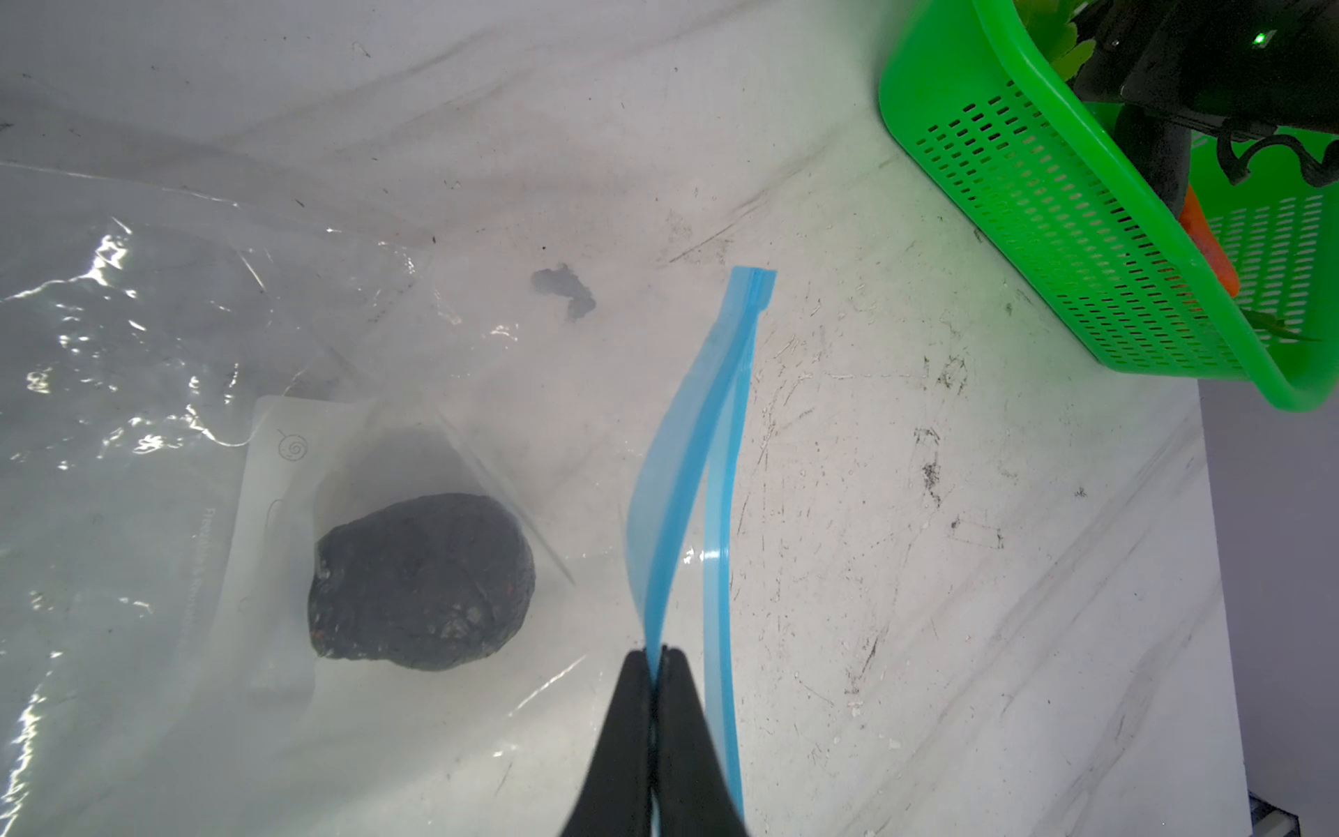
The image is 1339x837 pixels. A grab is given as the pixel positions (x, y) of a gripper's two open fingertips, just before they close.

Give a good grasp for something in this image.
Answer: [[421, 685], [443, 468]]

